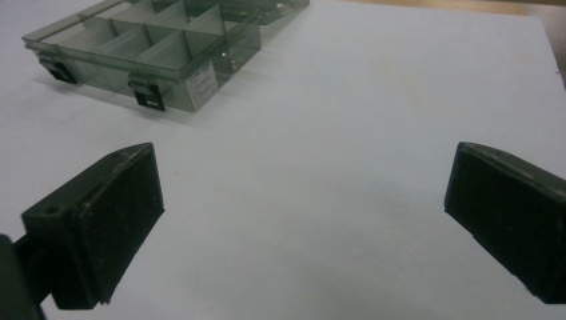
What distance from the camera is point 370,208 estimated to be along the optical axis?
0.17 meters

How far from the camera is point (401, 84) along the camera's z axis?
25.4 centimetres

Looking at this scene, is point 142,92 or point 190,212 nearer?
point 190,212

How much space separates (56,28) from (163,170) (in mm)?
230

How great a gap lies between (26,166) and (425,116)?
30.6cm

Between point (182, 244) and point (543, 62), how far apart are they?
1.095ft

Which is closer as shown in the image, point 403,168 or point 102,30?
point 403,168

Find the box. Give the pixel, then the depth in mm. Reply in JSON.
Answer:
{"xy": [154, 50], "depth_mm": 246}

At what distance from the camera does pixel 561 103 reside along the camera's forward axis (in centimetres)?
22.0

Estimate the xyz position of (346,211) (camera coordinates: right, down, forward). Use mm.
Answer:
(38, 31, 172)

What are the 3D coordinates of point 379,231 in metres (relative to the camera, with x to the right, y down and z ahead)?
(0.054, 0.040, 0.161)

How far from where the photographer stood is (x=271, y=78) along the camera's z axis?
27.8 cm

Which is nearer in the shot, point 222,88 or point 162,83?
point 162,83

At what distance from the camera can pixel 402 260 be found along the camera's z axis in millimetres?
148

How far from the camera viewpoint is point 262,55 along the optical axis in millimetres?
311

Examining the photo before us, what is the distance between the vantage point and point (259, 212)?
0.18 m

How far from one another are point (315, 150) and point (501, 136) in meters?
0.13

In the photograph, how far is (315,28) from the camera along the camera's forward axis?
34.5 centimetres
